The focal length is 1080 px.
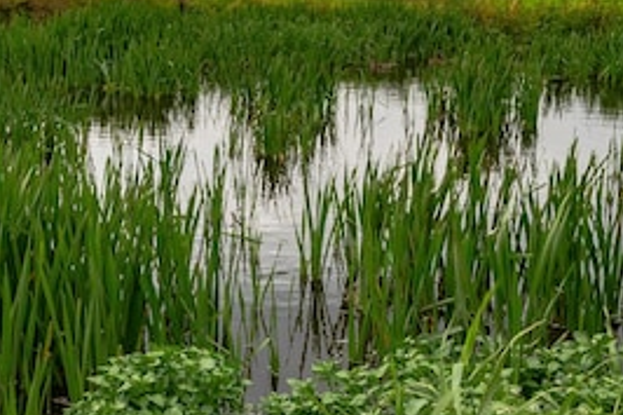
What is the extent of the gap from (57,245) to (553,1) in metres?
26.4

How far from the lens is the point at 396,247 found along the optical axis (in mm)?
6156

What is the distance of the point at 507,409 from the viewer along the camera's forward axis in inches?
156

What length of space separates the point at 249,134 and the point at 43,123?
358cm

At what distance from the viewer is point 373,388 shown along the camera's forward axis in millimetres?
4524

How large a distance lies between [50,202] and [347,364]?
1819 millimetres

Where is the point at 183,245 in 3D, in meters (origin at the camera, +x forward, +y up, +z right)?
(5.50, -0.19, -0.65)

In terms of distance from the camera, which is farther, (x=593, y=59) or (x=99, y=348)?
(x=593, y=59)

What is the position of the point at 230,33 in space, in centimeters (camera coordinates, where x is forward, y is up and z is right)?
(1969, 318, -147)

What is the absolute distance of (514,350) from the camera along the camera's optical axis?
516cm

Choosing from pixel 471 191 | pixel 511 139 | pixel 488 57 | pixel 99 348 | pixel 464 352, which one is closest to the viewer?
pixel 464 352

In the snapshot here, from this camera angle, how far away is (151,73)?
15211 millimetres

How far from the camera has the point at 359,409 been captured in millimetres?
4498

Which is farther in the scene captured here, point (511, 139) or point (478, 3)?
point (478, 3)

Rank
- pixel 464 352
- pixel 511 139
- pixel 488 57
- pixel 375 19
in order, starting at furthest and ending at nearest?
pixel 375 19
pixel 488 57
pixel 511 139
pixel 464 352

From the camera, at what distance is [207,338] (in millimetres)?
5183

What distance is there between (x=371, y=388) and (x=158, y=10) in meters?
20.2

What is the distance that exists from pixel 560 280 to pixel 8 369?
10.5 ft

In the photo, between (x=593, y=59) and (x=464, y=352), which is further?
(x=593, y=59)

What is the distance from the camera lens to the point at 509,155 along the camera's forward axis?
1250cm

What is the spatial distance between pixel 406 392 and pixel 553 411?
55 centimetres

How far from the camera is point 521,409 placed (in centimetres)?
394

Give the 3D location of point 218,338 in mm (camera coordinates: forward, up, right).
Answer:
(5601, -672, -479)
